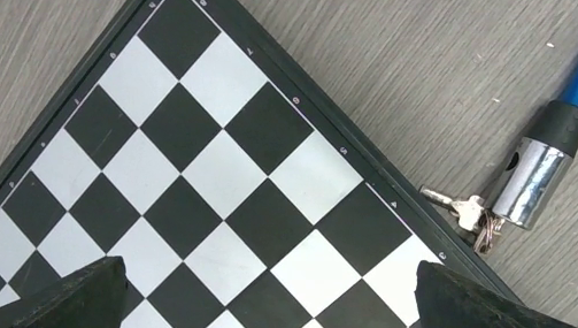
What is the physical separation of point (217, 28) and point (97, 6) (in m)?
0.09

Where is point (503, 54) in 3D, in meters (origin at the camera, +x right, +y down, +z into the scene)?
(0.107, -0.054, 0.254)

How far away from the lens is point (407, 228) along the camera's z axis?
252 mm

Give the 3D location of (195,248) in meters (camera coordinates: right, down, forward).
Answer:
(-0.053, 0.048, 0.280)

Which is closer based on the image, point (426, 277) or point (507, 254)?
point (426, 277)

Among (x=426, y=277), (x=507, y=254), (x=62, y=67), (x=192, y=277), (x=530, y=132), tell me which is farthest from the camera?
(x=62, y=67)

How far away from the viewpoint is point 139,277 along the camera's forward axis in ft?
0.95

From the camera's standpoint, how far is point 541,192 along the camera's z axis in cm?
23.4

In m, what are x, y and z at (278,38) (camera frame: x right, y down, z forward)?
(-0.006, -0.068, 0.279)

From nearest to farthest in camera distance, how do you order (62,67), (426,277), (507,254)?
(426,277)
(507,254)
(62,67)

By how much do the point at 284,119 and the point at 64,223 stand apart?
0.497 ft

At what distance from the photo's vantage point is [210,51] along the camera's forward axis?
267 millimetres

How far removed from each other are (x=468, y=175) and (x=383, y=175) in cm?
4.8

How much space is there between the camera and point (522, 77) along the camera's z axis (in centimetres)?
25.3

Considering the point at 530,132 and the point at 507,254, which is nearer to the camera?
the point at 530,132

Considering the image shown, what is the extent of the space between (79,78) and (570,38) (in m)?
0.26

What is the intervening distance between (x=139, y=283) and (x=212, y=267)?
0.05m

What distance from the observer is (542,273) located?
25.8cm

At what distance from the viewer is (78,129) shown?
28.9cm

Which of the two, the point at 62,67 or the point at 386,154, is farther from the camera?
the point at 62,67

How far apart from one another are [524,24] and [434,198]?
0.312 ft

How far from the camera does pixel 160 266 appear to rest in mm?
286

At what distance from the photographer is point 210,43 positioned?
0.27m
